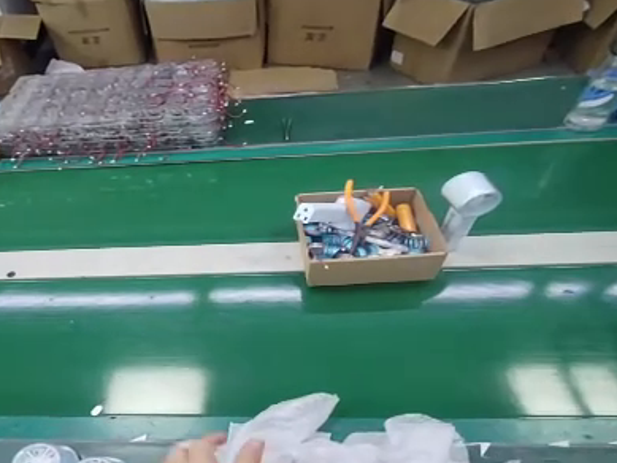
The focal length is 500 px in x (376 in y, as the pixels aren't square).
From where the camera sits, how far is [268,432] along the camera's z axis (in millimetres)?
507

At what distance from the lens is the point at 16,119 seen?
3.306ft

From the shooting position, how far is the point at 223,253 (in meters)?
0.804

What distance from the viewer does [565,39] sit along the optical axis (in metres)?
2.817

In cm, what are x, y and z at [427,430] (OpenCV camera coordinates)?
(13.3, 29.2, 53.7)

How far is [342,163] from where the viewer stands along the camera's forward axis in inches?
44.94

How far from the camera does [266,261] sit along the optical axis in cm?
76.7

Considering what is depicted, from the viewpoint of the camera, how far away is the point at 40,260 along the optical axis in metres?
0.840

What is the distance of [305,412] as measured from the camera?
538mm

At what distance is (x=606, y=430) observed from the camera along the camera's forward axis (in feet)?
2.017
